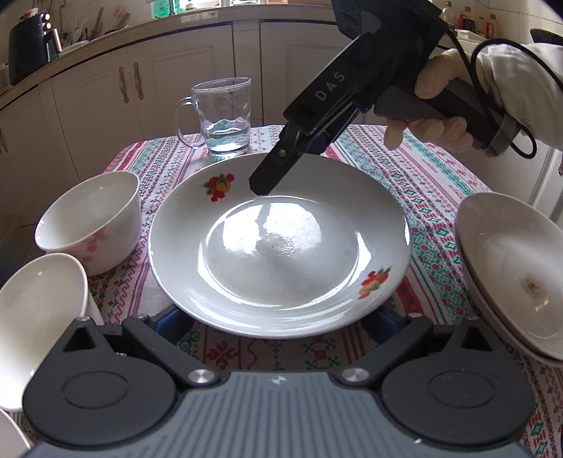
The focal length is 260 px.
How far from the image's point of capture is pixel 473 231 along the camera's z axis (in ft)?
0.582

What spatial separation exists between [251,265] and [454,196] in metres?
0.250

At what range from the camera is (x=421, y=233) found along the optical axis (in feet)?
0.692

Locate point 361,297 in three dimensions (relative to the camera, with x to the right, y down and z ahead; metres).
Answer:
(0.043, 0.032, 0.130)

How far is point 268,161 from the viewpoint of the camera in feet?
0.520

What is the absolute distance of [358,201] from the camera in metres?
0.198

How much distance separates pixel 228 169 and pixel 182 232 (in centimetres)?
6.6

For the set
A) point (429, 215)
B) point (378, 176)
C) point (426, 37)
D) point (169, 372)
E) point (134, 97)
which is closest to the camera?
point (169, 372)

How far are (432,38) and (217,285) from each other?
215 mm

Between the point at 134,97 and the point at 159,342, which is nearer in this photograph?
the point at 159,342

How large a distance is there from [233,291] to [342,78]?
14.0 centimetres

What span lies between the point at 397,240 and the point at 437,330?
7.9 centimetres

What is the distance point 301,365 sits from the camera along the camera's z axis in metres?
0.134

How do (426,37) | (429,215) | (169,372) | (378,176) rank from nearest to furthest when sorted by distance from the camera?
(169,372) → (426,37) → (429,215) → (378,176)

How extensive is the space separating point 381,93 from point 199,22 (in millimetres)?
779

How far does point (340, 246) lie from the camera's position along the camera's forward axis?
18.2cm

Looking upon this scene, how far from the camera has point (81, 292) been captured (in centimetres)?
11.7

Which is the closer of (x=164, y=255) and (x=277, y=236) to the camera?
(x=164, y=255)

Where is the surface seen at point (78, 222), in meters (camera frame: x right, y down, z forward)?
(-0.189, -0.013, 0.194)

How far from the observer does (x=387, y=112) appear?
0.507ft

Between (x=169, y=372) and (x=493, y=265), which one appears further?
(x=493, y=265)

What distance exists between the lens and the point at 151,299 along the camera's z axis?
0.167 metres

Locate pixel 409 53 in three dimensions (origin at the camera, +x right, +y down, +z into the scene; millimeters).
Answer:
(85, -120, 125)
